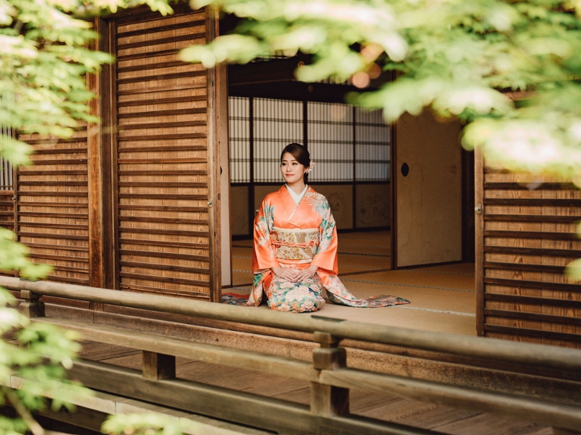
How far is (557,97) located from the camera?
6.46 feet

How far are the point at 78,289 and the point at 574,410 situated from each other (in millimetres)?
2886

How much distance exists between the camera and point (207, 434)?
372 centimetres

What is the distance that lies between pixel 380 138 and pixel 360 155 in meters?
0.68

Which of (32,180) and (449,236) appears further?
(449,236)

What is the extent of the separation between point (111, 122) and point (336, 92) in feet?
25.6

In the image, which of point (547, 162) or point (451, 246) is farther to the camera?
point (451, 246)

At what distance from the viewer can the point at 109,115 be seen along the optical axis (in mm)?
5963

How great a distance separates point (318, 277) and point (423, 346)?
104 inches

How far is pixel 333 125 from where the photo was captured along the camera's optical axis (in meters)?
13.7

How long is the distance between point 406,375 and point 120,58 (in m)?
3.29

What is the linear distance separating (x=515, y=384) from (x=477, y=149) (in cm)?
123

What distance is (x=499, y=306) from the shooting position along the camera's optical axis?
13.8ft

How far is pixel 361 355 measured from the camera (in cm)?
462

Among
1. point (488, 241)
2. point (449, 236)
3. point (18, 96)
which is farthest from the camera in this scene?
point (449, 236)

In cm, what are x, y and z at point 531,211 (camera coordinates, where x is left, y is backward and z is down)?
(-127, -407, -3)

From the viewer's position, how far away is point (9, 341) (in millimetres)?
5629

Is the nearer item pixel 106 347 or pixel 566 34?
pixel 566 34

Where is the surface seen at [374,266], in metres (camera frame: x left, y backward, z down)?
(-0.93, -8.52, 0.54)

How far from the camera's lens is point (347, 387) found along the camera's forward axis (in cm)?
331

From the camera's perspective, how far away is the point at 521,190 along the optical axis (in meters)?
4.08

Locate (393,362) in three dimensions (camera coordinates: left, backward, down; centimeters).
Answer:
(-59, -445, 84)

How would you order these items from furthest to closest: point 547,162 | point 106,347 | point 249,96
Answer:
point 249,96 > point 106,347 > point 547,162
